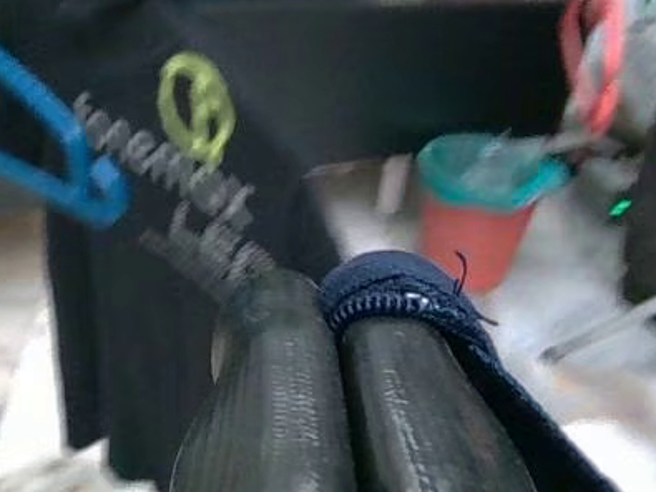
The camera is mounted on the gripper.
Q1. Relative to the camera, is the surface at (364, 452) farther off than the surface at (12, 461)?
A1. No.

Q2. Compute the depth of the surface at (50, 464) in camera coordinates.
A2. 37 inches.

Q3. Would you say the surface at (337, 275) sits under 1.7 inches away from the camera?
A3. No.

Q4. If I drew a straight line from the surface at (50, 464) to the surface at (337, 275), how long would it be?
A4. 39 inches.

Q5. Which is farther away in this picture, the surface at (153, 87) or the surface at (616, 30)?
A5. The surface at (616, 30).

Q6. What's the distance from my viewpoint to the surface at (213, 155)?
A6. 15 inches.

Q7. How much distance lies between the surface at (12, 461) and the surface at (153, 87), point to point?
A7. 30 inches.

